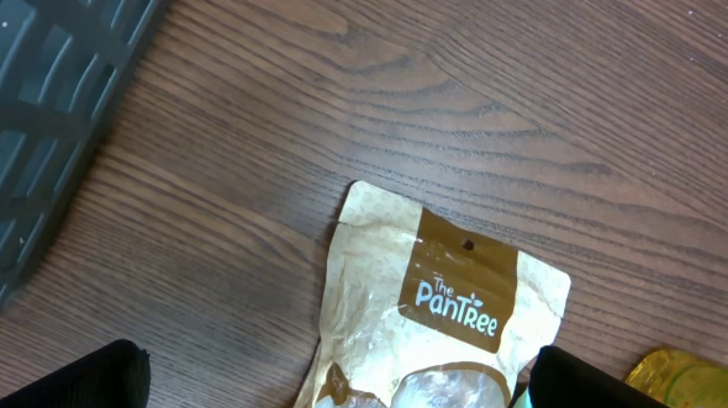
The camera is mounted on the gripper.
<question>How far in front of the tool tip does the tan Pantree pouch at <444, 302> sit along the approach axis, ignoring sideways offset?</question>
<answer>4.1 in</answer>
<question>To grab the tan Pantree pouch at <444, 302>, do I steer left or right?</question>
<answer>right</answer>
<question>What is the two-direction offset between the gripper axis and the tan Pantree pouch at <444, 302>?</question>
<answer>right: 2.4 in / down: 2.4 in</answer>
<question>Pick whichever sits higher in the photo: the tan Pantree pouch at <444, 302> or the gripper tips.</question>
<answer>the tan Pantree pouch at <444, 302></answer>
